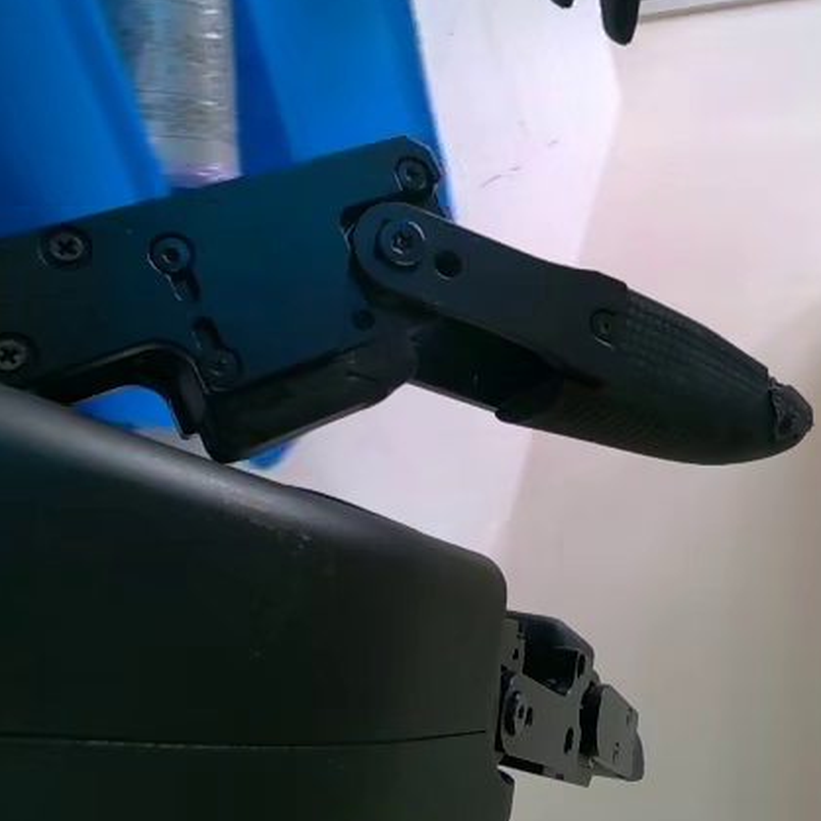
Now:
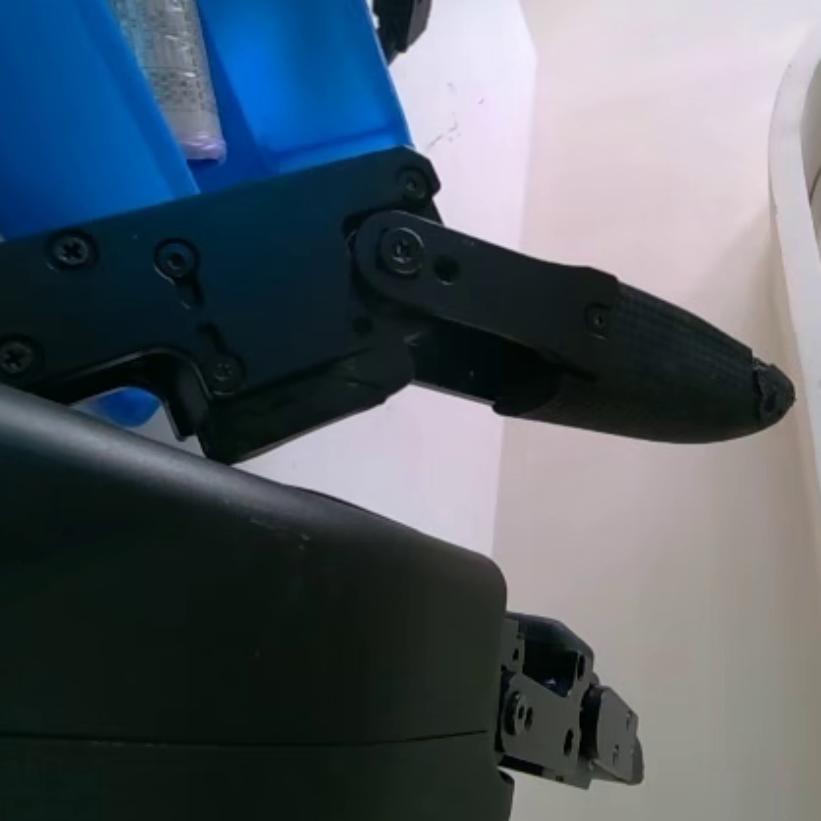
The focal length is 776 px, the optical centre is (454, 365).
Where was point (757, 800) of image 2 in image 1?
out of view
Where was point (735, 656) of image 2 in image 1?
[732, 764]
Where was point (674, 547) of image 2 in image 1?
[685, 633]
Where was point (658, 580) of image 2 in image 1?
[663, 666]
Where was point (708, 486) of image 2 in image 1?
[730, 574]
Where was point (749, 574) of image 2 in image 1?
[760, 677]
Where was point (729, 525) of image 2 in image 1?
[747, 620]
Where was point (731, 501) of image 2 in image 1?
[753, 596]
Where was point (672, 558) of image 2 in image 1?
[681, 645]
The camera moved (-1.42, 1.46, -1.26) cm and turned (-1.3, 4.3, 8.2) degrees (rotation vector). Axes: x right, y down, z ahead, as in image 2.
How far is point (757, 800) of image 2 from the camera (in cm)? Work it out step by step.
Same point in image 1: out of view, so can't triangulate
Depth ≈ 37.1 cm
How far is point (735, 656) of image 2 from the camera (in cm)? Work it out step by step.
Same point in image 1: (732, 764)
Lens distortion: small
With the camera's turn undone = (732, 764) rotated by (1.3, -4.3, -8.2) degrees = (716, 694)
Parallax in y = 694 − 656 = 38 px
Pixels from centre = 694 − 365 = 329 px
Depth = (focal length × move down − pixels from centre × move ahead) ÷ parallax = (776 × 1.46 − 329 × (-1.26)) ÷ 38 = (1132.96 − (-414.54)) ÷ 38 = 1547.5 ÷ 38 = 40.7 cm
